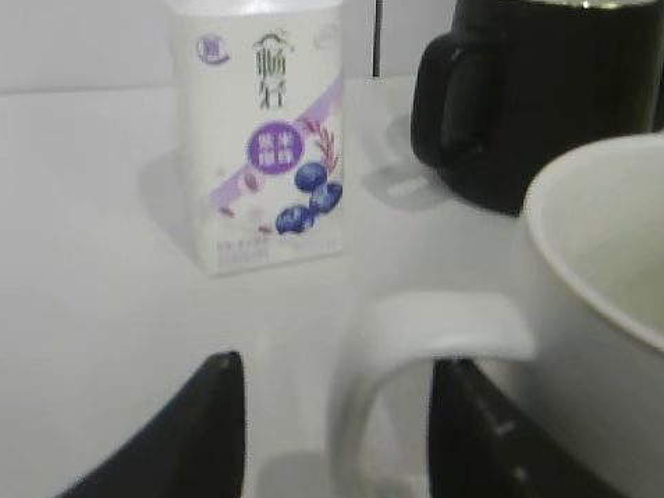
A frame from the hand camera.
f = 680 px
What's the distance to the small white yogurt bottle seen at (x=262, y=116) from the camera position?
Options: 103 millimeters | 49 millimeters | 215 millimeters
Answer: 215 millimeters
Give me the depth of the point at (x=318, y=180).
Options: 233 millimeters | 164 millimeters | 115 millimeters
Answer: 233 millimeters
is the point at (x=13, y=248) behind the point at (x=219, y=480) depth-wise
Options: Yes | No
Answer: Yes
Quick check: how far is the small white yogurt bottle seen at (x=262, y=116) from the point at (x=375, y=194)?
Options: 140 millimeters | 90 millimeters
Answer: 90 millimeters
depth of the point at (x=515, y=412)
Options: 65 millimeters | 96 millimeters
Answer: 96 millimeters
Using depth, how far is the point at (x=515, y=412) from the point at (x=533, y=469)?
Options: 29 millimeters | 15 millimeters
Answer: 15 millimeters
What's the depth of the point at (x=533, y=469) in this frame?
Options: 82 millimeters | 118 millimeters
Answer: 82 millimeters
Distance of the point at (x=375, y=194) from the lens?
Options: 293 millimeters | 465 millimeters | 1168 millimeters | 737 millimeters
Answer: 293 millimeters
